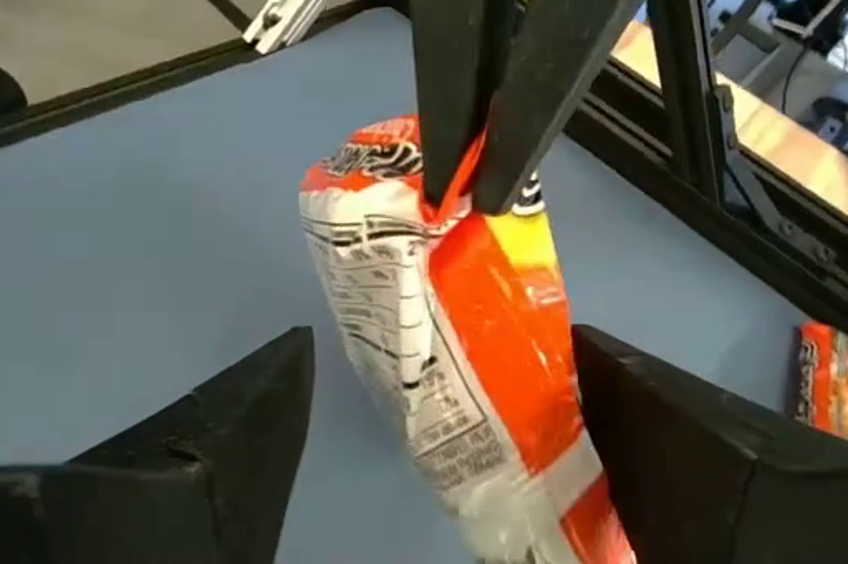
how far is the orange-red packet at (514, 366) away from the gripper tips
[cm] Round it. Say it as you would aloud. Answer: three centimetres
